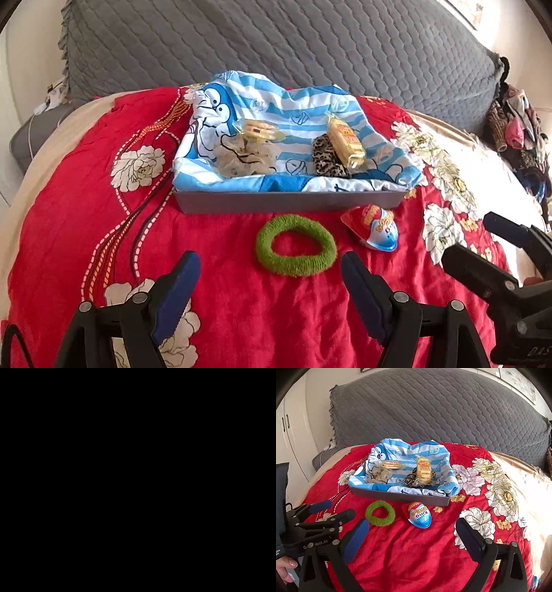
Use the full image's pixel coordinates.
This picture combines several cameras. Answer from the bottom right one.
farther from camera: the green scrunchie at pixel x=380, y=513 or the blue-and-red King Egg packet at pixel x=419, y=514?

The green scrunchie lies farther out.

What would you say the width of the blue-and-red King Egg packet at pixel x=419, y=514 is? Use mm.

51 mm, roughly.

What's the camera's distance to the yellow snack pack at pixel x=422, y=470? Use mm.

That's 287 mm.

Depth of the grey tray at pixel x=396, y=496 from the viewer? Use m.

It's 0.272 m away.

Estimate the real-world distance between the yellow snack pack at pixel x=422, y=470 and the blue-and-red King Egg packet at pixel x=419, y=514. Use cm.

My estimate is 12.7 cm.

